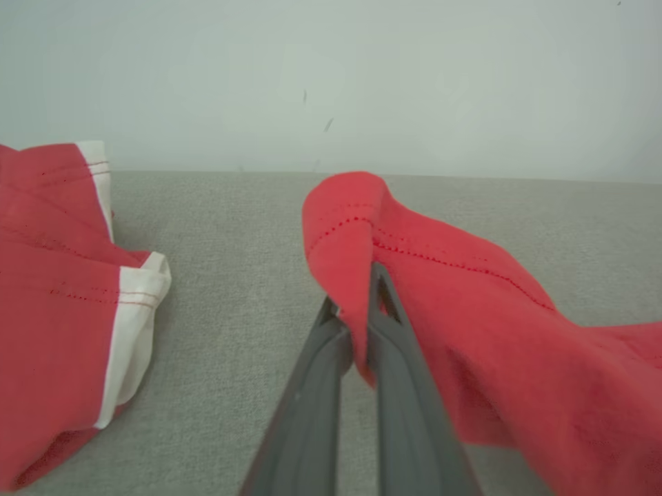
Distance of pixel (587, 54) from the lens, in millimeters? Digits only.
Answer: 428
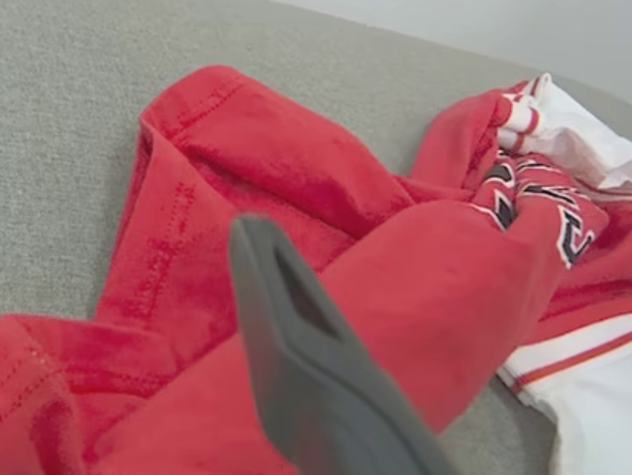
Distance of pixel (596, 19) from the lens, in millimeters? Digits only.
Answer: 863
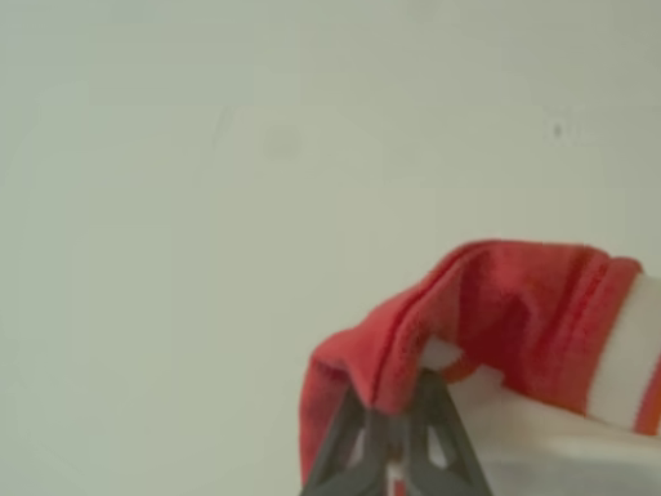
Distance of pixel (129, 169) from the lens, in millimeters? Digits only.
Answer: 725
